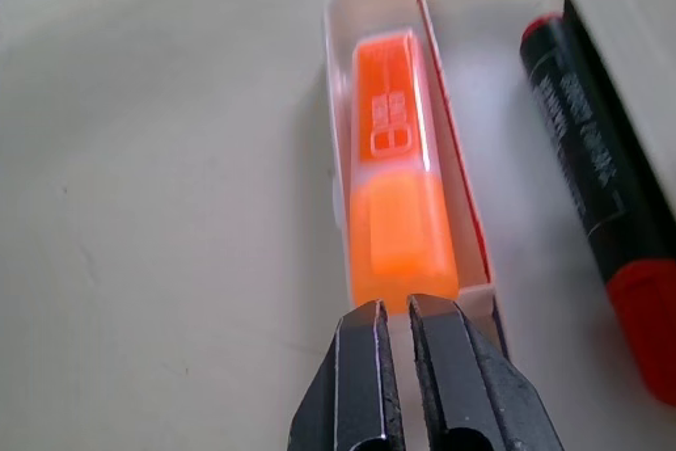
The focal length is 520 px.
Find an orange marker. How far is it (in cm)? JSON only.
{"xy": [400, 230], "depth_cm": 13.0}
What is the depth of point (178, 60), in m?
0.213
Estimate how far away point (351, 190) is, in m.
0.143
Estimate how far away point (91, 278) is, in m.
0.170
